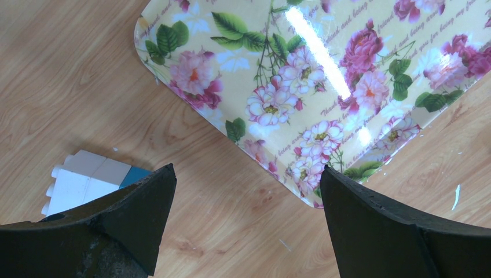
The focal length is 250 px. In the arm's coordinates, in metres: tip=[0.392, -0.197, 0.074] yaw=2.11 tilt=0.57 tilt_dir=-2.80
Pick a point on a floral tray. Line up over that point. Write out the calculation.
Floral tray: at (319, 78)
Spot straight below the gripper: (240, 145)
Offset right in the picture ≈ 0.062 m
Offset up in the picture ≈ 0.049 m
Picture right, in the arm's axes = (cos(yaw), sin(yaw)) = (cos(2.11), sin(2.11)) = (-0.513, 0.858)
Picture up, in the arm's axes = (-sin(yaw), cos(yaw)) = (-0.858, -0.513)
Move = offset right * picture right + offset up * picture up = 0.062 * (-0.513, 0.858) + 0.049 * (-0.858, -0.513) = (-0.074, 0.028) m
New position = tip + move = (0.392, -0.197) + (-0.074, 0.028) = (0.318, -0.169) m
Length of the move = sqrt((-0.074)^2 + 0.028^2) = 0.079 m
Lined up already (within 0.02 m)? 0.079 >= 0.02, so no
